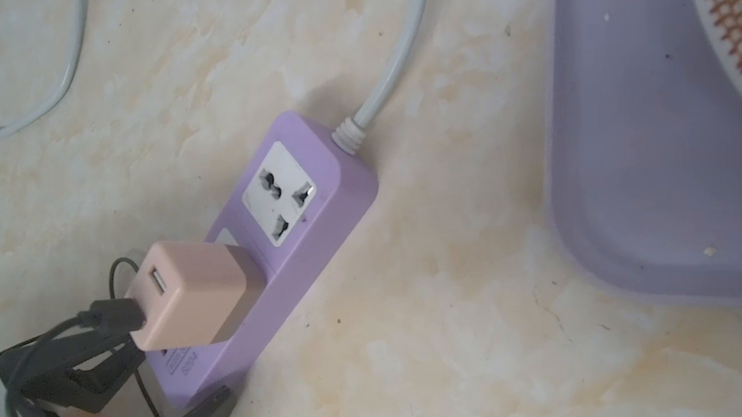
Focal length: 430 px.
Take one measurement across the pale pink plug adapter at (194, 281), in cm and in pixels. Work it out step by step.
Actual span ≈ 4.6 cm
Opposite edges: (191, 241), (201, 345)
Span in the image = √((201 - 191)² + (345 - 241)²) = 104 px
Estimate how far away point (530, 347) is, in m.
0.168
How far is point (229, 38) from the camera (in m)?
0.256
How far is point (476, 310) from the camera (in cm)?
17.9
